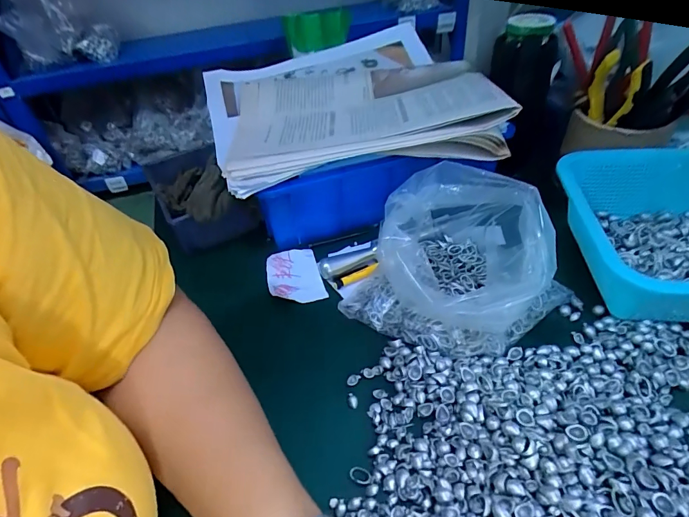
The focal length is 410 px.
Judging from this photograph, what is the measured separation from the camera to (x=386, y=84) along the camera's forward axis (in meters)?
0.473

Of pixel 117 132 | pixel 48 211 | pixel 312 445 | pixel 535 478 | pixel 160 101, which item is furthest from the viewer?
pixel 160 101

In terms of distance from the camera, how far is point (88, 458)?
0.166 meters

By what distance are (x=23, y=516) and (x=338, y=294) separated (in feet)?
0.915

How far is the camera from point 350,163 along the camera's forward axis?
1.306 ft

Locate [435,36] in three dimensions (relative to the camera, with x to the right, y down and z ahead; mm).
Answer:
(325, -795, 1451)

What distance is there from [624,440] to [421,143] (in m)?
0.278

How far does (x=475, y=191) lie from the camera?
35.9 centimetres

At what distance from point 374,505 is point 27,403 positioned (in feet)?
0.663

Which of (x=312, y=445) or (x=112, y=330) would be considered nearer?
(x=112, y=330)

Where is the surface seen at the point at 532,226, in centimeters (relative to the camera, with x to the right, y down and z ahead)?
(14.9, -2.6, 32.2)

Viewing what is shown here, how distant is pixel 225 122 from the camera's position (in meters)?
0.530

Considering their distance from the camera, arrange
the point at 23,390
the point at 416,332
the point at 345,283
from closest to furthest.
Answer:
the point at 23,390
the point at 416,332
the point at 345,283

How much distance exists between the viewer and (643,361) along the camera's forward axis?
0.306 m

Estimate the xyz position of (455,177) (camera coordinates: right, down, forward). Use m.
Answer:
(0.100, -0.072, 0.363)

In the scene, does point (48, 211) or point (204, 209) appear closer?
point (48, 211)

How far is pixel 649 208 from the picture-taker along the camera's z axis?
0.414 metres

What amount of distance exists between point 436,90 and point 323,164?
0.487ft

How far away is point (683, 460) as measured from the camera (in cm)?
25.1

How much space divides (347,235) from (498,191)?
168 millimetres

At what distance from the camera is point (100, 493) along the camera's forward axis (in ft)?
0.541

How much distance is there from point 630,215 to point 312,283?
0.333 meters

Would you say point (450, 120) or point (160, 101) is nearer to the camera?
point (450, 120)
